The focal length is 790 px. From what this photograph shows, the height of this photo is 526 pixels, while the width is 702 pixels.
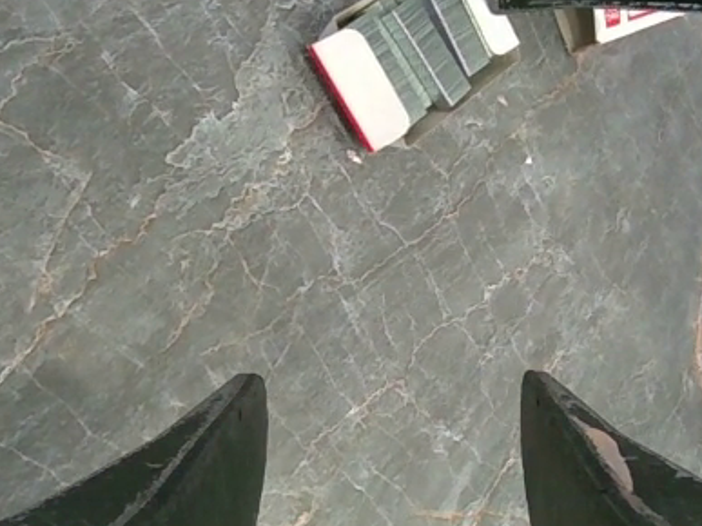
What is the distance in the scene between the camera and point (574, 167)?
305mm

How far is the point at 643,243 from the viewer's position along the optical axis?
32.8 centimetres

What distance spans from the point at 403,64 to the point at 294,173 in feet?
0.16

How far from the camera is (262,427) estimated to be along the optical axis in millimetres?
142

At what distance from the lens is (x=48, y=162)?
19.2 cm

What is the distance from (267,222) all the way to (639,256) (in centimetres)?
17.7

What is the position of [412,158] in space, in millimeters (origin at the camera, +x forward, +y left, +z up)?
(258, -21, 34)

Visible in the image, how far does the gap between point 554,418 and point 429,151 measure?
0.16 meters

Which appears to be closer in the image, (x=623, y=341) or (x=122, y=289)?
(x=122, y=289)

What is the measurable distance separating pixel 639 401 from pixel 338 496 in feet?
0.50

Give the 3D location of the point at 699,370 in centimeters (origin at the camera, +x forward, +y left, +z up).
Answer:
(34.4, -15.8, -4.9)

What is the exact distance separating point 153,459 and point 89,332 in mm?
100

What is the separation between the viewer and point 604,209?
31.5 centimetres

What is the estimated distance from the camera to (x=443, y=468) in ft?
0.83

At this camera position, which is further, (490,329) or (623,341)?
(623,341)

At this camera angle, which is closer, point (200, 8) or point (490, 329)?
point (200, 8)

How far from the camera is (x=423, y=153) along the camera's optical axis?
0.26 m

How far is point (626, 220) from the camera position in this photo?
1.059 feet

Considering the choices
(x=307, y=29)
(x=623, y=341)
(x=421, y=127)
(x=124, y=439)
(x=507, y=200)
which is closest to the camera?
(x=124, y=439)

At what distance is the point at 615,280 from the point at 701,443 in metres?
0.09

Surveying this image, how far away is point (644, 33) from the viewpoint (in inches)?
13.54

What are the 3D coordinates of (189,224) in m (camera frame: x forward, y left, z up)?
(0.211, 0.042, 0.010)

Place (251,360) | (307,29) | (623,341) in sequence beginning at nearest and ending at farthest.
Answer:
(251,360) → (307,29) → (623,341)
